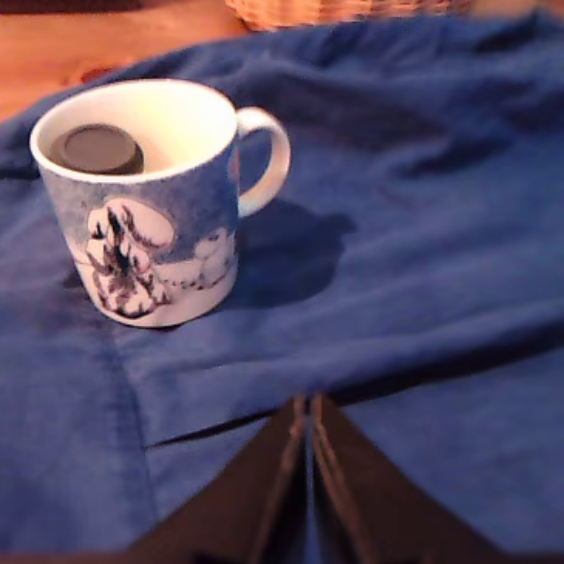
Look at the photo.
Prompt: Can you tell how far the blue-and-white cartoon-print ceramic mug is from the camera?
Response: Around 10.3 in

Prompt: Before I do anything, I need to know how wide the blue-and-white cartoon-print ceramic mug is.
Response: Around 4.4 in

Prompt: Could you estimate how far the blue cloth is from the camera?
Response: Around 14.2 in

